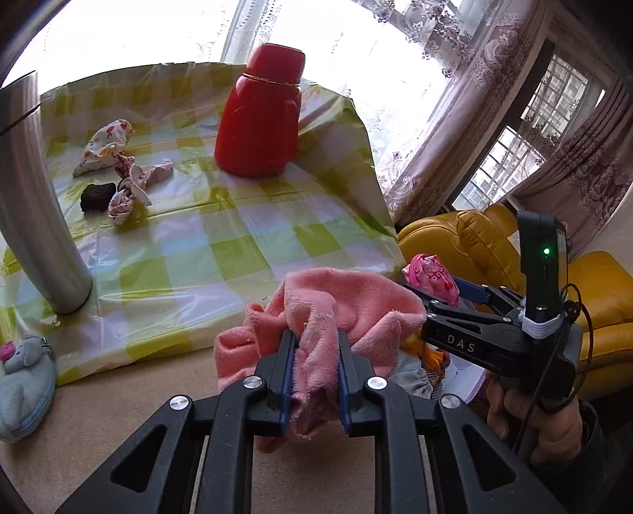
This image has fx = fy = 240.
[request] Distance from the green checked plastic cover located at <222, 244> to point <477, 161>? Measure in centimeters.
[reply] Estimated: 217.7 cm.
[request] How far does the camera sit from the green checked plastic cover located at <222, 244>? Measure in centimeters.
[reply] Approximately 27.1 cm.
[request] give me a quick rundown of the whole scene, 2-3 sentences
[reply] A black two-jaw gripper holds a pink fuzzy cloth in front of a surface covered by a green and white checked plastic sheet. A red thermos, a tall silver cylinder and some small fabric items are on or near the sheet, and a hand is holding another black device on the right. Behind are a yellow-brown leather seat and windows with sheer and patterned curtains.
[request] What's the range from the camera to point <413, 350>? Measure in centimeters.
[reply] Its depth is about 35.6 cm.
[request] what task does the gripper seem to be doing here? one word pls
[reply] Tidying
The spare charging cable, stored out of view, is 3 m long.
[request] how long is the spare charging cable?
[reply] 3 m
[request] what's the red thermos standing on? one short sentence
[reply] The red thermos is standing on the checked plastic sheet.
